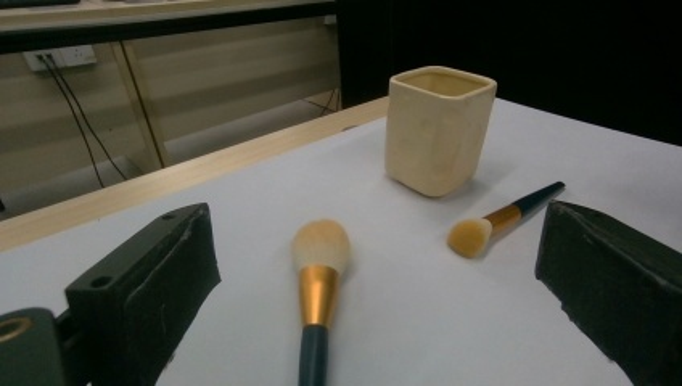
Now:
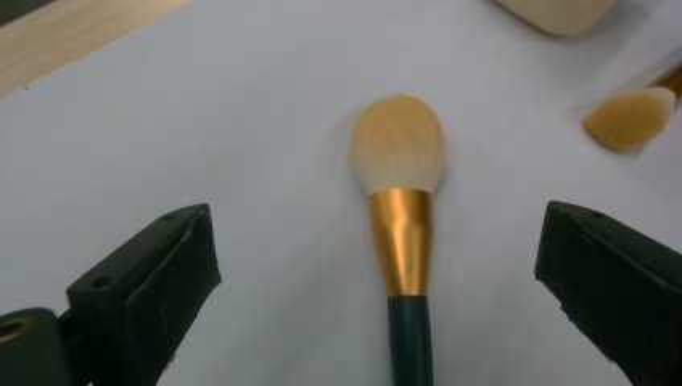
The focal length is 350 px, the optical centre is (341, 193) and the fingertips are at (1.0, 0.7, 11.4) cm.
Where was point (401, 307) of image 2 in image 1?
[311, 333]
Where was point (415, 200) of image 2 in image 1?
[326, 271]
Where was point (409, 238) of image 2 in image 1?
[320, 293]
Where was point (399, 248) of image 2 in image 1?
[313, 297]
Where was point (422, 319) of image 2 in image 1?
[323, 340]
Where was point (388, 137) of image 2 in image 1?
[311, 237]
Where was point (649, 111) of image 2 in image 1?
[473, 229]
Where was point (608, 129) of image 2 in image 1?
[457, 242]
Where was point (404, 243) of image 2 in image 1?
[316, 295]
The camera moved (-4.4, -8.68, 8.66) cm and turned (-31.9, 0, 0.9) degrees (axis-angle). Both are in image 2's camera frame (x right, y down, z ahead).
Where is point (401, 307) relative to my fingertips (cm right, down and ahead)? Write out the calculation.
Match in image 1: (311, 333)
Lens distortion: small
Corrected for the turn = (311, 333) rotated by (31.9, 0, -0.9) degrees = (313, 131)
Disparity in y = 131 - 307 = -176 px
Pixels from centre = 131 - 193 = -62 px
Depth = (focal length · move down - pixels from centre · move ahead) / disparity = (350 · (-8.68) - (-62) · 8.66) / (-176) = (-3038 - (-536.92)) / (-176) = -2501.08 / (-176) = 14.2 cm
Right of the camera = (x - centre x) · depth / focal length = (401 - 341) · 14.2 / 350 = 2.4 cm
Down from the camera = (y - centre y) · depth / focal length = (307 - 193) · 14.2 / 350 = 4.6 cm
From the fingertips = (right, down, depth) - fingertips = (2.4, 4.6, 14.2) - (1.0, 0.7, 11.4) = (1.4, 3.9, 2.8) cm
If I closed now, would that point be between the fingertips? no
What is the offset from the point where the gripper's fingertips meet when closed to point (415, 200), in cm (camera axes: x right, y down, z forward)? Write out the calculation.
Match in image 1: (326, 271)
Lens distortion: small
Corrected for the turn = (326, 271) rotated by (31.9, 0, -0.9) degrees = (325, 70)
Disparity in y = 70 - 200 = -130 px
Pixels from centre = 70 - 193 = -123 px
Depth = (focal length · move down - pixels from centre · move ahead) / disparity = (350 · (-8.68) - (-123) · 8.66) / (-130) = (-3038 - (-1065.18)) / (-130) = -1972.82 / (-130) = 15.2 cm
Right of the camera = (x - centre x) · depth / focal length = (415 - 341) · 15.2 / 350 = 3.2 cm
Down from the camera = (y - centre y) · depth / focal length = (200 - 193) · 15.2 / 350 = 0.3 cm
From the fingertips = (right, down, depth) - fingertips = (3.2, 0.3, 15.2) - (1.0, 0.7, 11.4) = (2.2, -0.4, 3.8) cm
If I closed now, would that point be between the fingertips? no
